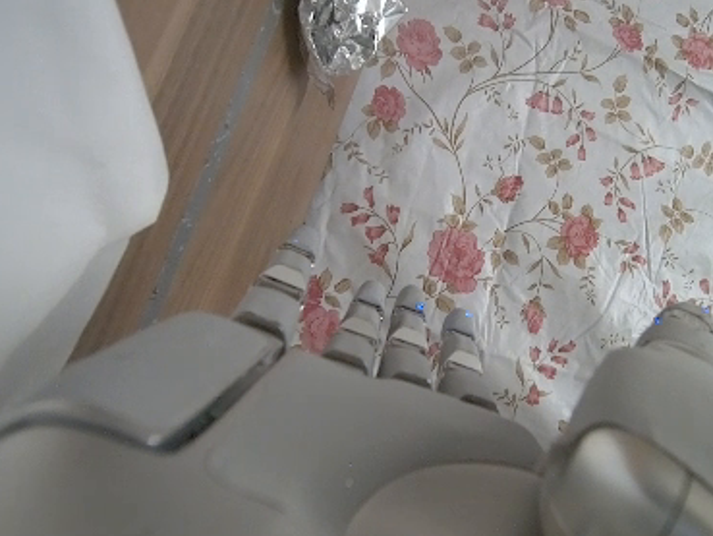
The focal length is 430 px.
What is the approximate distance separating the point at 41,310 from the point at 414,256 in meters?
0.436

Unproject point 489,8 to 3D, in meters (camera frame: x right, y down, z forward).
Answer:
(0.189, -0.336, 0.582)

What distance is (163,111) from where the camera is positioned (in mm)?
242

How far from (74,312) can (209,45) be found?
0.143 meters

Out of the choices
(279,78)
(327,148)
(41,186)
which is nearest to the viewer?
(41,186)

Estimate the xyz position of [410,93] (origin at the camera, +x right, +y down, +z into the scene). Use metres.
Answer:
(0.078, -0.218, 0.587)

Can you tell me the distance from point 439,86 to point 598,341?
0.394m

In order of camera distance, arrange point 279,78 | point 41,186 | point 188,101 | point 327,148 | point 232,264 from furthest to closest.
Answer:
point 327,148, point 232,264, point 279,78, point 188,101, point 41,186

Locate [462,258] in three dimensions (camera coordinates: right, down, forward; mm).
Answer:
(147, -12, 568)

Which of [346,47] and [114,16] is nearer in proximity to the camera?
[114,16]

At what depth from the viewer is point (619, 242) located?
21.67 inches

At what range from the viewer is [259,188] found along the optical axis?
0.392 metres

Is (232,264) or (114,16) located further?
(232,264)

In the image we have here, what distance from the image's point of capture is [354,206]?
58.3 centimetres

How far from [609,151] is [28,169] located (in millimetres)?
634

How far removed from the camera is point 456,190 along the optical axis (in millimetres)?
577

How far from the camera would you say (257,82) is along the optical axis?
1.065 ft

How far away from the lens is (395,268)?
1.880ft

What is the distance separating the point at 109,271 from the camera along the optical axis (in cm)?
22.6

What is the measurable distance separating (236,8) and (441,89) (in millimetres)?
375

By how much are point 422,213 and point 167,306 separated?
34.5 centimetres

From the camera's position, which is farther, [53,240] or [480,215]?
[480,215]

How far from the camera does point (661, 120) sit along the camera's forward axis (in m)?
0.562
